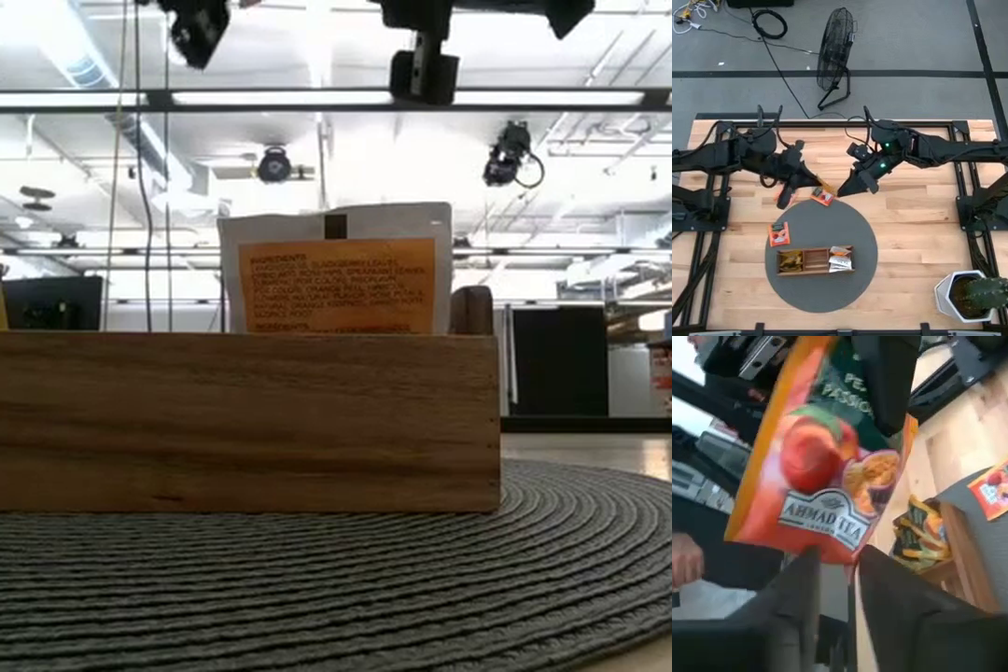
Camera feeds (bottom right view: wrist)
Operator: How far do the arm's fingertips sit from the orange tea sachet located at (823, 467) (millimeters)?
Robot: It's 33 millimeters.
